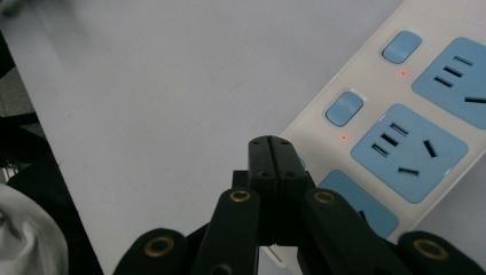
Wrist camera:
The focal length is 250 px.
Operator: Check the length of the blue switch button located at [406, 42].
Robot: Approx. 1.8 centimeters.
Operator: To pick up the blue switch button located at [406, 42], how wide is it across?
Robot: Approx. 1.1 centimeters.
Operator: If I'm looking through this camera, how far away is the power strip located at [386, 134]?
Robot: Approx. 11.2 centimeters.
